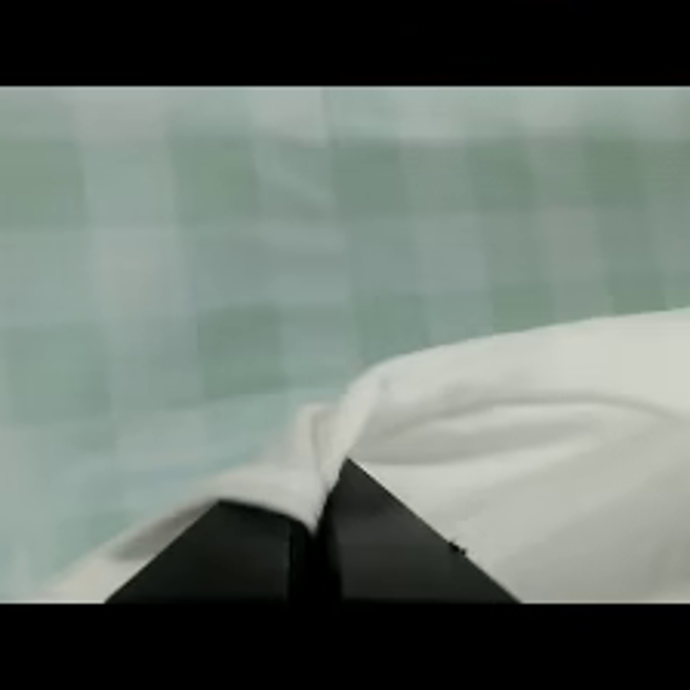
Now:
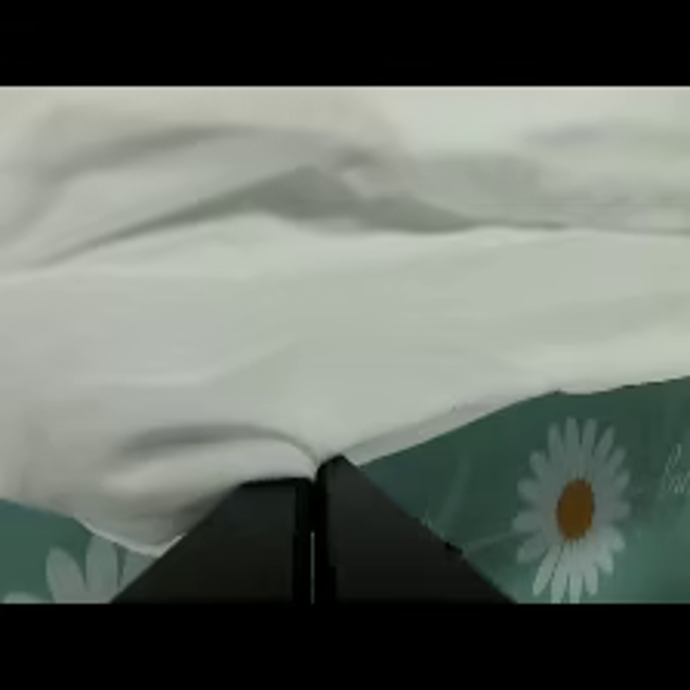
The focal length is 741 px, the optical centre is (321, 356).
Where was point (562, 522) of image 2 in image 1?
out of view
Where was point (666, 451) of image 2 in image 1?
out of view
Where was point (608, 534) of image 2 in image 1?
out of view
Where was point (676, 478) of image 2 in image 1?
out of view
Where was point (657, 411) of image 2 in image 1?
out of view
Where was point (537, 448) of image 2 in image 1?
out of view
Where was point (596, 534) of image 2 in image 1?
out of view
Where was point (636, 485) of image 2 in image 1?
out of view
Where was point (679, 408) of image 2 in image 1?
out of view
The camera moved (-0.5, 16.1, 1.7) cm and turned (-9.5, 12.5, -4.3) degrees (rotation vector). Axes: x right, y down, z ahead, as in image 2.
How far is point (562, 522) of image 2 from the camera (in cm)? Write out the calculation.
In image 1: out of view, so can't triangulate
Estimated depth ≈ 48.0 cm
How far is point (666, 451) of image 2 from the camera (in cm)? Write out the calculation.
In image 1: out of view, so can't triangulate
Estimated depth ≈ 53.8 cm
